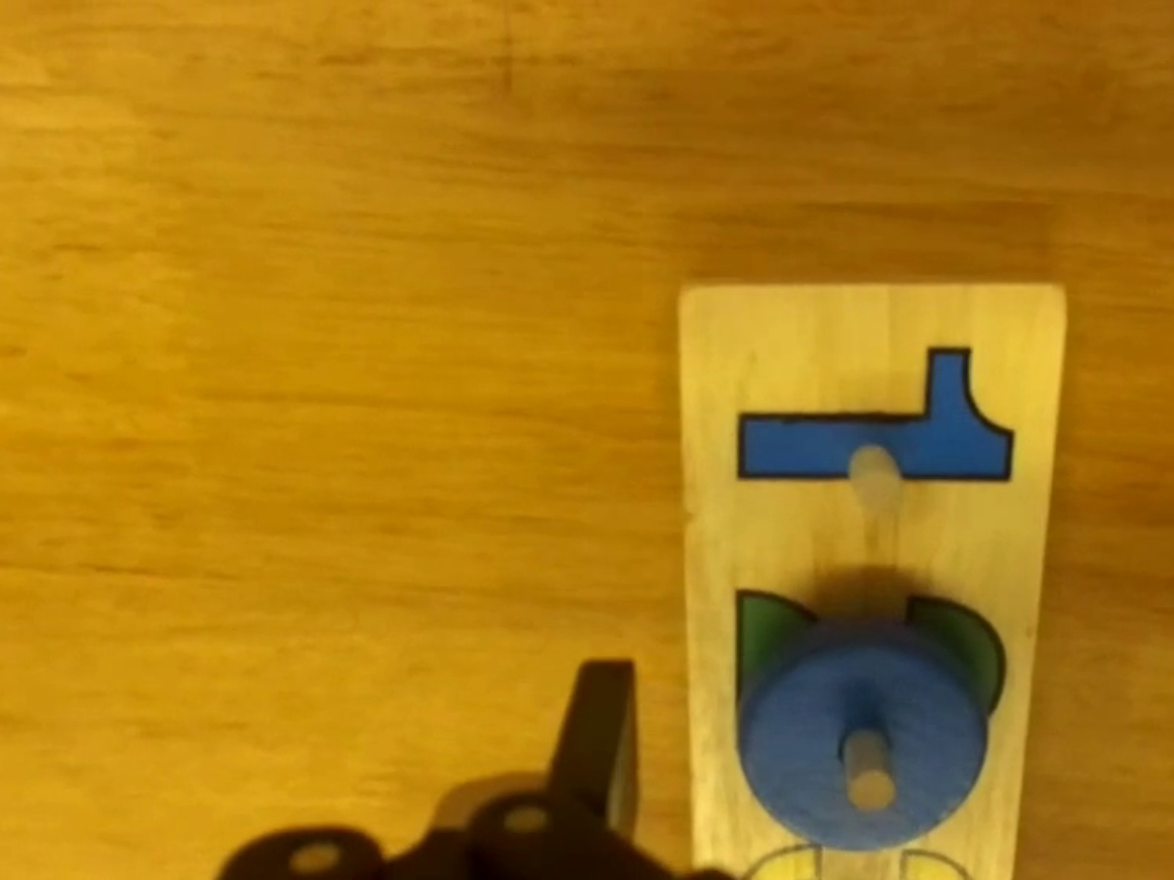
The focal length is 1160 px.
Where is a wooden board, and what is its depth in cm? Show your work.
Position in the image: (721, 546)
Endpoints: (687, 624), (1037, 624)
Size in pixels = 1037 - 687 = 350 px
Actual size ≈ 5.5 cm
Distance from the camera = focal length * actual size / size in pixels = 1160 * 5.5 / 350 = 18.2 cm
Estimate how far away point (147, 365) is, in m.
0.18
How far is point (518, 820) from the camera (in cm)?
11.2
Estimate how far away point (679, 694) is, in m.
0.20
